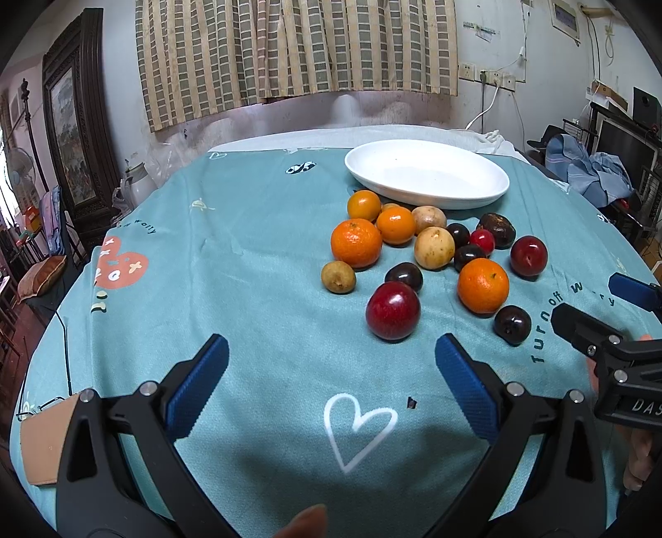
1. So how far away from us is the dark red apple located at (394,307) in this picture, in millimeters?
That's 157 millimeters.
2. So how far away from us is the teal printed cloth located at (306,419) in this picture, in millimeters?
That's 130 millimeters.
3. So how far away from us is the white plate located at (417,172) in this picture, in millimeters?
That's 377 millimeters.
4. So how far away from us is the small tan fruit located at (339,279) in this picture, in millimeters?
That's 198 millimeters.
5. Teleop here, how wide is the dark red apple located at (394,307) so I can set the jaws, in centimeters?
Close to 3.6 centimeters.
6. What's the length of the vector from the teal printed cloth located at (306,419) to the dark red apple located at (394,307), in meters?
That's roughly 0.089 meters.
